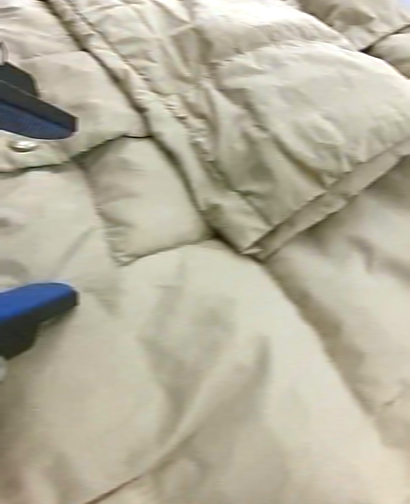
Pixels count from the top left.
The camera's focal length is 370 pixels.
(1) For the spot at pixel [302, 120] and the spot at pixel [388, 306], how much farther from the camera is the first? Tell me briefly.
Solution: Roughly 4.8 cm farther from the camera.
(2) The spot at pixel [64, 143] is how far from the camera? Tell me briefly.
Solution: 14.5 cm or so.
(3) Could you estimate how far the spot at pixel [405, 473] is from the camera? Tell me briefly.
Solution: Depth: 9.0 cm.
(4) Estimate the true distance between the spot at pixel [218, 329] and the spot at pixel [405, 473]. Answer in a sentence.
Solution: It comes to 8.0 cm.
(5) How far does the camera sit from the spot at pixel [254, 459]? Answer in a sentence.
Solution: It's roughly 9.1 cm from the lens.
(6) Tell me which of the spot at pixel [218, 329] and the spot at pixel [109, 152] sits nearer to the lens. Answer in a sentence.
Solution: The spot at pixel [218, 329] is closer to the camera.
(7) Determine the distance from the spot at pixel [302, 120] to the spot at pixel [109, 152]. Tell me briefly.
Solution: ~9.3 cm
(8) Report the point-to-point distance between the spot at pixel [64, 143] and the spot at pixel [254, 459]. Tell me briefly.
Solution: Somewhere around 13.8 cm.
